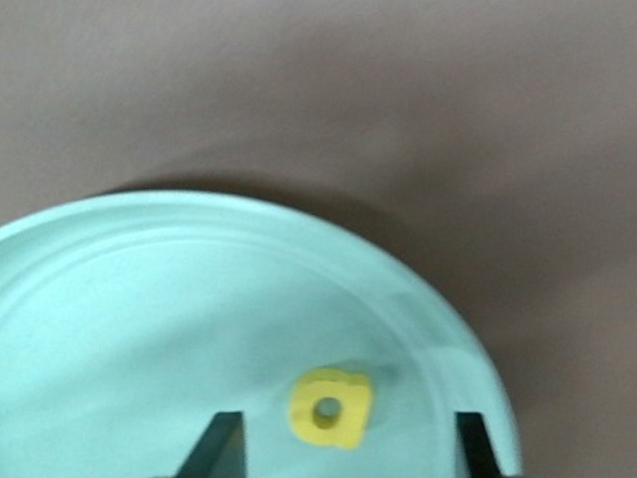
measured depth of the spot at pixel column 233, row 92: 0.177 meters.
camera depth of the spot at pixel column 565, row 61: 0.171 meters.
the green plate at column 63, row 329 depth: 0.194 meters.
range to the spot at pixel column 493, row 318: 0.198 meters.
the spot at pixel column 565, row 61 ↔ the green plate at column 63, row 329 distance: 0.167 meters.
